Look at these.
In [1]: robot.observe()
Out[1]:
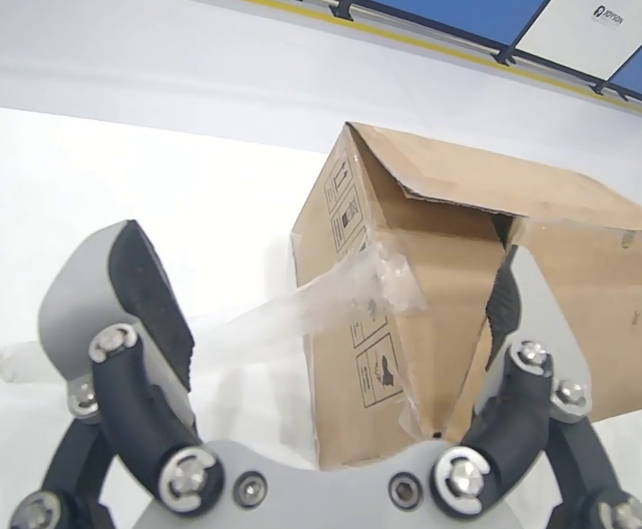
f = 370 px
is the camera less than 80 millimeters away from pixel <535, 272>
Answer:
Nope.
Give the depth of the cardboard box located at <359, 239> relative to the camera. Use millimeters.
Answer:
262 millimeters.
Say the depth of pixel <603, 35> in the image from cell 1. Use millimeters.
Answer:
2622 millimeters.
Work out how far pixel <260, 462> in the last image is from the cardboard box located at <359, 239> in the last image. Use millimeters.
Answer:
207 millimeters.
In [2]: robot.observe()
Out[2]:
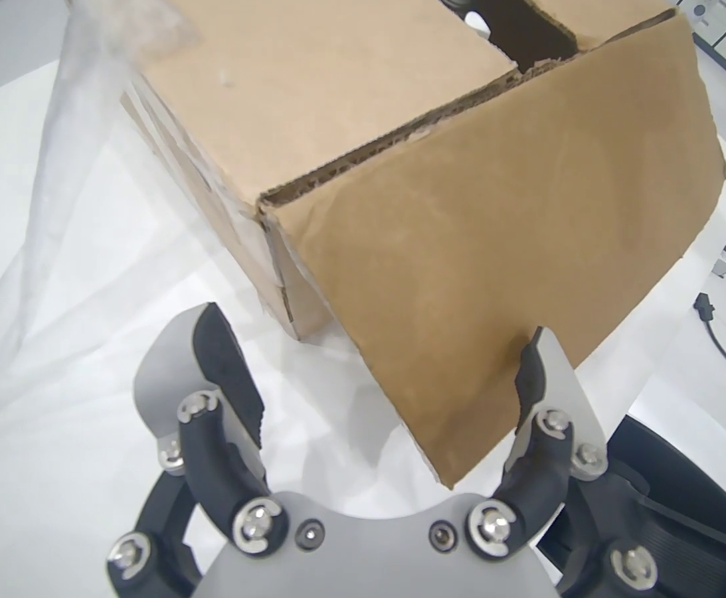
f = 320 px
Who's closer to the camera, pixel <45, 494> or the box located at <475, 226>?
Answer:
The box located at <475, 226>.
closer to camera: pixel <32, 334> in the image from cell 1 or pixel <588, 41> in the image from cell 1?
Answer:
Pixel <32, 334> in the image from cell 1.
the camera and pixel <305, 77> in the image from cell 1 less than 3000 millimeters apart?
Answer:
Yep.
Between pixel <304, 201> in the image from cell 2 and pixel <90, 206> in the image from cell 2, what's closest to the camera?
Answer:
Pixel <304, 201> in the image from cell 2.
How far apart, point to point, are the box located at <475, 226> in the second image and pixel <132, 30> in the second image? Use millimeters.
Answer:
131 millimeters.
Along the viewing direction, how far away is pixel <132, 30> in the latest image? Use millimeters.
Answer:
101 millimeters.
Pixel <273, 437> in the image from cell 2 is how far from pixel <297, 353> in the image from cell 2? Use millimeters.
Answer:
60 millimeters.
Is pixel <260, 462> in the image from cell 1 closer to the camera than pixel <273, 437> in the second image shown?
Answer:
Yep.
